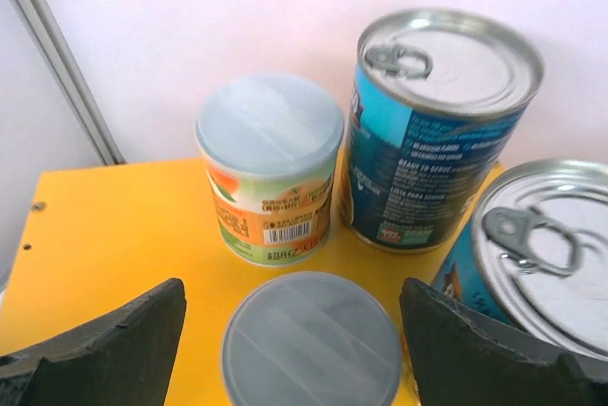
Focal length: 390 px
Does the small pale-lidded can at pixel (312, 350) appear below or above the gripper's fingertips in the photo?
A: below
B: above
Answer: A: below
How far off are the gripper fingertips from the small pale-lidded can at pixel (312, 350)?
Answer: 1.0 inches
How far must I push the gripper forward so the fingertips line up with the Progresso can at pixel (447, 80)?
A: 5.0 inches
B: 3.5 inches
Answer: B: 3.5 inches
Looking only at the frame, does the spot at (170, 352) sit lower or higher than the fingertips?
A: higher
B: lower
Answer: B: lower
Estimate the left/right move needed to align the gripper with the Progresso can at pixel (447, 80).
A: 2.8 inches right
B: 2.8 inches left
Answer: A: 2.8 inches right
